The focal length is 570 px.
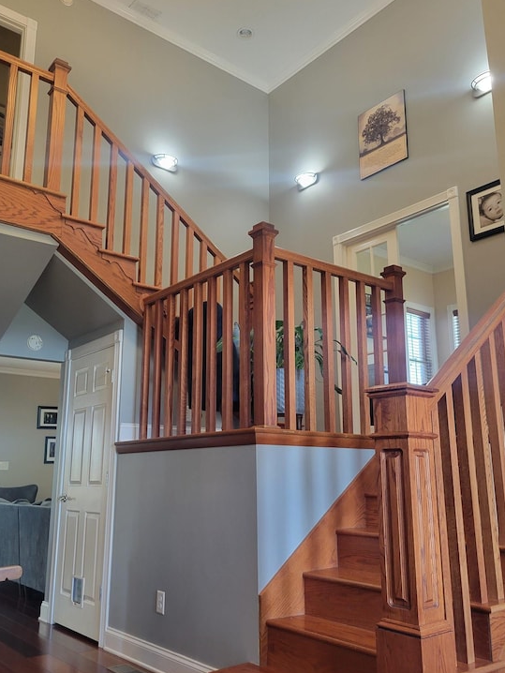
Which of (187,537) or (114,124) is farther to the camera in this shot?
(114,124)

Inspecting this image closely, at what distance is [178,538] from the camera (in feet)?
9.64

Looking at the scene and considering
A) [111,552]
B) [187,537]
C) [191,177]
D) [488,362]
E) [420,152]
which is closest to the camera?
[488,362]

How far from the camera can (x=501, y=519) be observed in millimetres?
2193

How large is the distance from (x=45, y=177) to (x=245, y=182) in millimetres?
2976

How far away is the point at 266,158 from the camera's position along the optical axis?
6.35m

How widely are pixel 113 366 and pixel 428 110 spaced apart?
3198 mm

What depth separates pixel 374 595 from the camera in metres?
2.27

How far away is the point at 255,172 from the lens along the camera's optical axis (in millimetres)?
6227

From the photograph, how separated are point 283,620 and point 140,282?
2.27 m

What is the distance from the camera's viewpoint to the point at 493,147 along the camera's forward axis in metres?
4.09

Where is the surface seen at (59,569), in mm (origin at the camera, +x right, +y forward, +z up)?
(-1361, 4049, -1642)

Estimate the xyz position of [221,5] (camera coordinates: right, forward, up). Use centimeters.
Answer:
(-29, 537, 311)

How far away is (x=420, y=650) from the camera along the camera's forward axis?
1.58 metres

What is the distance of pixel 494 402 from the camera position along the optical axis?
2181 mm

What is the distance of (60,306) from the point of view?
13.3ft

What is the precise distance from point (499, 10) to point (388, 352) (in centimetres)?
186

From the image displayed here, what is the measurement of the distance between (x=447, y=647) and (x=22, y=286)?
3167 millimetres

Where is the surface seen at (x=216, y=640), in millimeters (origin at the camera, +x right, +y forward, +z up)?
(-160, 2586, -1368)

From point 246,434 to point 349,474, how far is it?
652mm

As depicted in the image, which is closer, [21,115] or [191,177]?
[21,115]

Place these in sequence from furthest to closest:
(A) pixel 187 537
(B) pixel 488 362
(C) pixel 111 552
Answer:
(C) pixel 111 552 > (A) pixel 187 537 > (B) pixel 488 362

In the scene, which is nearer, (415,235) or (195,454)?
(195,454)
